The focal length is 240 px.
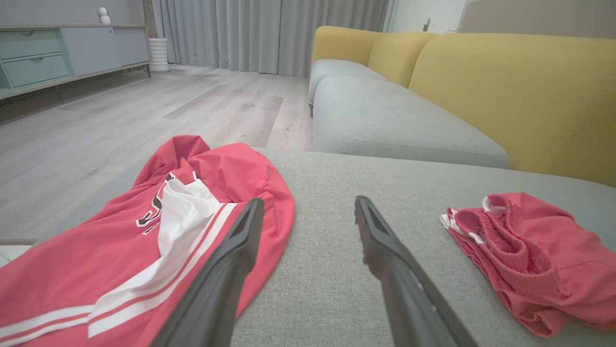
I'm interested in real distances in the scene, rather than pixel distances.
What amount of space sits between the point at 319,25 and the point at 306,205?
142.81 inches

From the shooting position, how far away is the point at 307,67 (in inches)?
136.28

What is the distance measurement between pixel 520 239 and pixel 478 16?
1805mm

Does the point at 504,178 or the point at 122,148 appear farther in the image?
the point at 122,148

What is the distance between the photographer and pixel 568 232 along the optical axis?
230 mm

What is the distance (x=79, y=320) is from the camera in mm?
159

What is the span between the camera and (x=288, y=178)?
0.352 m

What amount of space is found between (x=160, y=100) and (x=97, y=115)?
49.7 centimetres

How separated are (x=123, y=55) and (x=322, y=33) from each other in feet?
6.340

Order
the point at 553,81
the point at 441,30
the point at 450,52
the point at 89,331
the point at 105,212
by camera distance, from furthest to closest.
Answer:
1. the point at 441,30
2. the point at 450,52
3. the point at 553,81
4. the point at 105,212
5. the point at 89,331

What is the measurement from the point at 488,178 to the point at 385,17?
3557 millimetres

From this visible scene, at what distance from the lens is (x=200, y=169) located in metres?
0.274

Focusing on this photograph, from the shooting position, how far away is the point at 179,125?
4.735ft

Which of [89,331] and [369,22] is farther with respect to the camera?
[369,22]

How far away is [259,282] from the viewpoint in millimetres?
200

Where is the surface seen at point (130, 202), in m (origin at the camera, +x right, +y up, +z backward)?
(-0.191, -0.020, -0.249)

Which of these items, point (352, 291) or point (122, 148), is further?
point (122, 148)

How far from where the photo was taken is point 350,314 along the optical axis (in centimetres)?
19.1

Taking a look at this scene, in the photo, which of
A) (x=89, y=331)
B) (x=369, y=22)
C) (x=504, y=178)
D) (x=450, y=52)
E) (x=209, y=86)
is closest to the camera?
(x=89, y=331)

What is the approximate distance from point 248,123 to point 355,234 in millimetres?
1494

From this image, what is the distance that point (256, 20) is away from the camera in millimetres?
3139

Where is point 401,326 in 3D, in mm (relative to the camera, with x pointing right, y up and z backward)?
(25, -38, -61)

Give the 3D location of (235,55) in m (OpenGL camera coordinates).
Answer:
(-1.044, 1.858, -3.356)
